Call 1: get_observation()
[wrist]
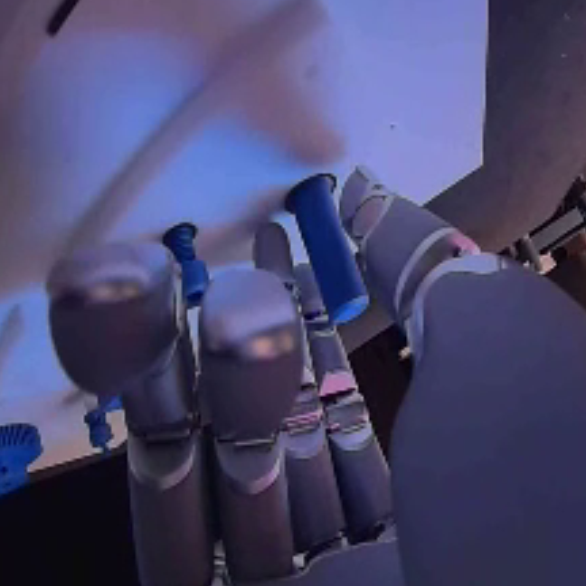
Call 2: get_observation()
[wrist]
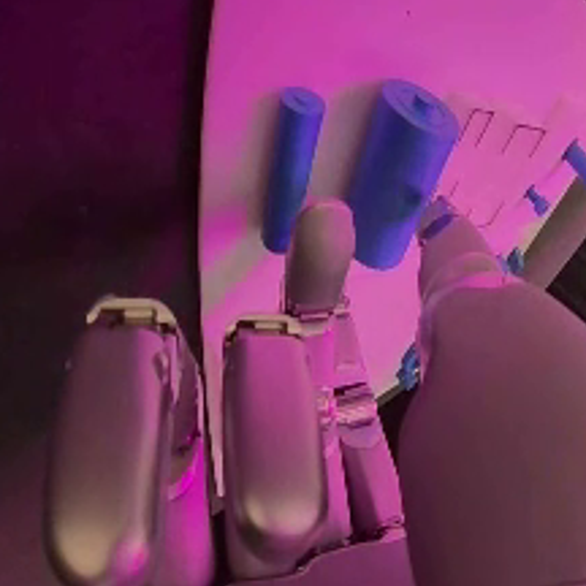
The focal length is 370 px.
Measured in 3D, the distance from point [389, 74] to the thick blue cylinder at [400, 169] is 1.3 inches.
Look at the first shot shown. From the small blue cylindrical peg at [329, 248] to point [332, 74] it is 1.8 inches.
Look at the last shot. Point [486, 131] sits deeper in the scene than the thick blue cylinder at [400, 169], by 1.3 inches.
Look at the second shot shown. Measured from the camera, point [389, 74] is 5.1 inches away.
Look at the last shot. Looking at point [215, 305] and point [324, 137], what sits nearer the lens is point [324, 137].
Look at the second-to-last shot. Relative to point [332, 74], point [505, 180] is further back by 5.9 inches.
